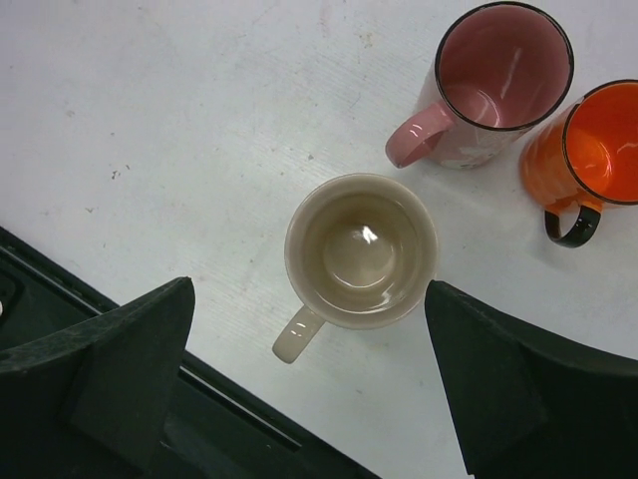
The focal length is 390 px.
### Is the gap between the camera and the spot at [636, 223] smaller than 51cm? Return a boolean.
true

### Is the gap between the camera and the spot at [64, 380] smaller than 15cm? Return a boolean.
true

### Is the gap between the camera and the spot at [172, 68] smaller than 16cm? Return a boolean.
false

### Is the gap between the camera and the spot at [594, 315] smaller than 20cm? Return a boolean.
false

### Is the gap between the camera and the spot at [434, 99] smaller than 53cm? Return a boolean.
true

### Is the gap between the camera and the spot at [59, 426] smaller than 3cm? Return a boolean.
false

